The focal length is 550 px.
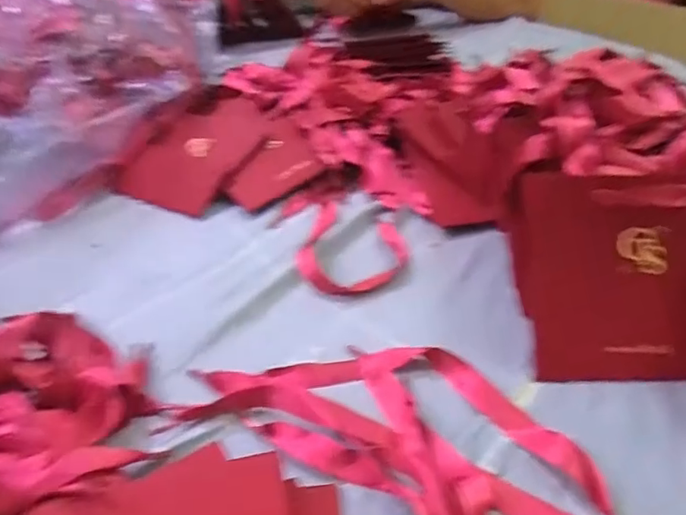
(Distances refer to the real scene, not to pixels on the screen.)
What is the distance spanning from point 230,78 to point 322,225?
0.335 m

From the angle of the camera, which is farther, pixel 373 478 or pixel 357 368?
pixel 357 368

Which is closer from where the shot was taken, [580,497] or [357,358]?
[580,497]

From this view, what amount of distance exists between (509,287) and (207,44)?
0.682m

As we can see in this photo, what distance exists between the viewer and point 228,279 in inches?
19.81

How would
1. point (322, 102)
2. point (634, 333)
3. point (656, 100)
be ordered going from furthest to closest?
point (322, 102)
point (656, 100)
point (634, 333)

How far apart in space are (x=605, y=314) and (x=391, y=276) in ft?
0.557

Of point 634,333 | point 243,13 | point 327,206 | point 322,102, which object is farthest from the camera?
point 243,13

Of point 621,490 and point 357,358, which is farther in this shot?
point 357,358

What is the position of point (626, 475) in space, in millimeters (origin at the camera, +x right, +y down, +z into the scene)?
(166, 128, 321)

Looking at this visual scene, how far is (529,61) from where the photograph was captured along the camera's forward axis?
525 mm

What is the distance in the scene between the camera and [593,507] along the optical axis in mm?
307

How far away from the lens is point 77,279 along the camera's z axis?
53.3 centimetres

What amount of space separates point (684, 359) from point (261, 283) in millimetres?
330

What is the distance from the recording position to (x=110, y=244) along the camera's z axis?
568 millimetres

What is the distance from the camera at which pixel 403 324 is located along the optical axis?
0.437 meters

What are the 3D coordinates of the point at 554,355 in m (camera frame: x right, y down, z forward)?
(0.147, 0.068, 0.381)

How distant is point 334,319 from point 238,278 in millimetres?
109

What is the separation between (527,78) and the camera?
486 millimetres

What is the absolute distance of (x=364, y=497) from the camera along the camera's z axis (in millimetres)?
325

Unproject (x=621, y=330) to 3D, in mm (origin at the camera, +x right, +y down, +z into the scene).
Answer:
(191, 50, 377)

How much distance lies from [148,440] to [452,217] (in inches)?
12.69

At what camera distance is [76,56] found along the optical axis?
0.647 metres
